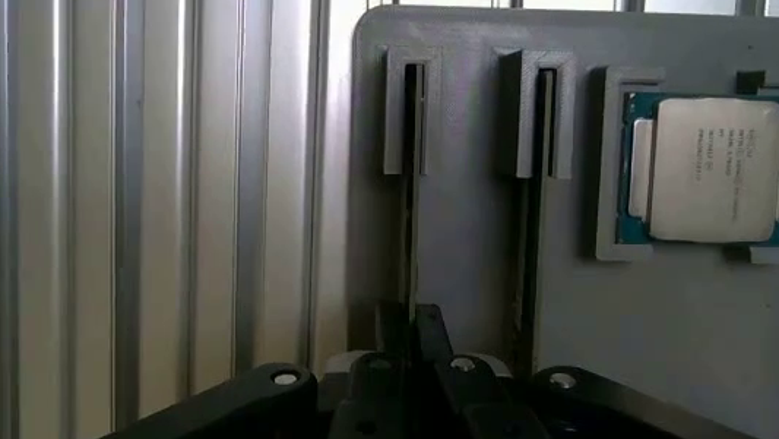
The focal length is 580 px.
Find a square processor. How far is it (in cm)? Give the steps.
Pixel: (708, 161)
Edges: (707, 242), (710, 97)
Span in pixels = sqrt((710 - 707)**2 + (242 - 97)**2) = 145 px
Physical span ~ 4.2 cm
Distance from the camera = focal length * physical span / span in pixels = 580 * 4.2 / 145 = 16.8 cm
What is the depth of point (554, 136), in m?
0.155
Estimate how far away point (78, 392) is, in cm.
18.8
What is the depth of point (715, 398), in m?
0.185
